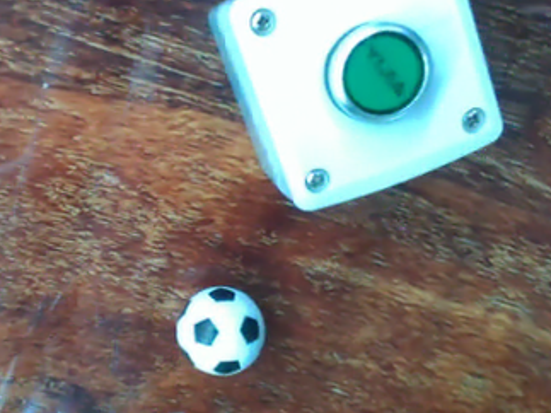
Tell me the distance from the viewpoint to point [516, 280]. Reply in plain English.
Depth: 35.0 cm.
Tell me the distance between the camera and point [135, 362]. Reply in plain English.
Maybe 32.8 cm.
Distance between point [497, 381] and point [516, 280] please
Reply in plain English.
Just about 4.7 cm.
is point [203, 198] closer than 10 cm to the camera
No
